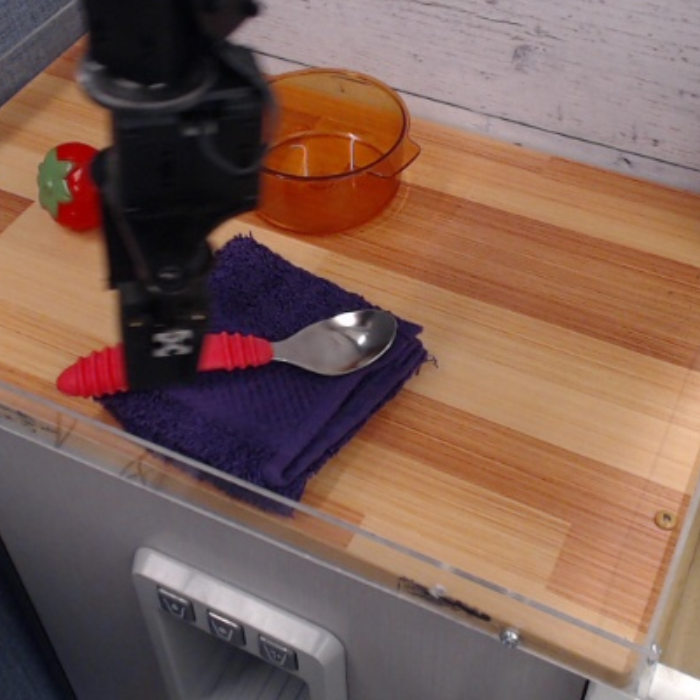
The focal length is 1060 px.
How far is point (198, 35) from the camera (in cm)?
30.7
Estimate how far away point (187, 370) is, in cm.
36.6
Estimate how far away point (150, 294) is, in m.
0.331
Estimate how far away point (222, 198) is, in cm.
34.4
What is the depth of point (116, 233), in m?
0.393
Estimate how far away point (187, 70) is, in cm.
31.6
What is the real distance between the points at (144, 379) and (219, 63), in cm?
10.7
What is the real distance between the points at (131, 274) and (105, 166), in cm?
4.8
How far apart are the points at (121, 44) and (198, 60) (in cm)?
2.5
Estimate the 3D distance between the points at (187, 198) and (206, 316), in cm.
3.8
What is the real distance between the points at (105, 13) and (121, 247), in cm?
11.8
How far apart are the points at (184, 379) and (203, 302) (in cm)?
4.5
